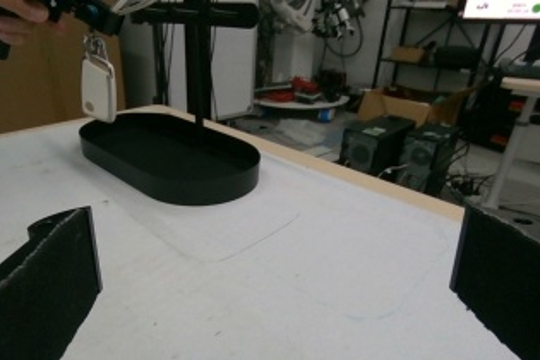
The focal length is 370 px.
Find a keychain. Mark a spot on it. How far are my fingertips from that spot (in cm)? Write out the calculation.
Where the fingertips would meet: at (264, 227), depth ≈ 11.2 cm
Keychain: at (96, 69), depth ≈ 38.6 cm
Ahead = object depth − fingertip depth = 38.6 − 11.2 = 27.4 cm
Right of the fingertips ≈ -15.2 cm
Down from the fingertips ≈ -14.8 cm
Straight-line distance = √(ahead² + right² + down²) = √(27.4² + (-15.2)² + (-14.8)²) = 34.7 cm
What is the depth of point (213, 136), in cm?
54.0
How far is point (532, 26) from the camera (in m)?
2.355
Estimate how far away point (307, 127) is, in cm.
295.3
